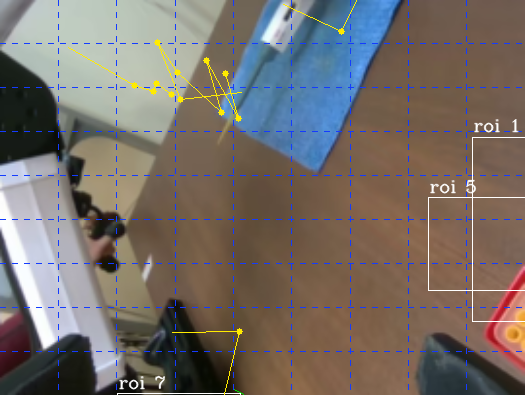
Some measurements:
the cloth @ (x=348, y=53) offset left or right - 0.090 m to the right
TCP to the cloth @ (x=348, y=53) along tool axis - 0.429 m
